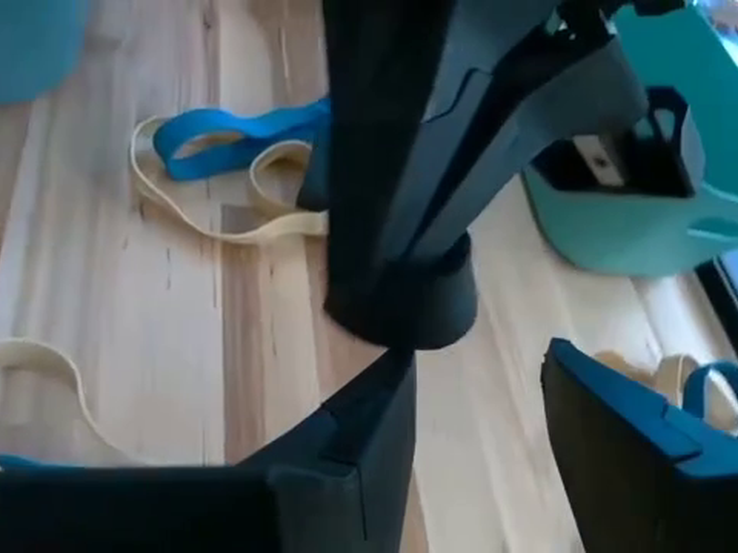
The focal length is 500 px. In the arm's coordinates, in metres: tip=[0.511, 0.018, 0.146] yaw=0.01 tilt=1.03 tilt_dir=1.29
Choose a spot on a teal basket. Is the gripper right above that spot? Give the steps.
Teal basket: at (624, 235)
Spot straight below the gripper: (318, 491)
Gap right in the picture ≈ 0.171 m
Gap up in the picture ≈ 0.167 m
Picture right, in the arm's axes = (cos(yaw), sin(yaw)) = (cos(0.01), sin(0.01)) = (1.000, 0.010)
Picture up, in the arm's axes = (-sin(yaw), cos(yaw)) = (-0.010, 1.000)
Move = gap right × picture right + gap up × picture up = 0.171 × (1.000, 0.010) + 0.167 × (-0.010, 1.000) = (0.169, 0.169) m
Goal = tip + move = (0.511, 0.018) + (0.169, 0.169) = (0.680, 0.187) m
Distance to move = √(0.169² + 0.169²) = 0.239 m
Lined up (within 0.02 m)? 0.239 ≥ 0.02, so no
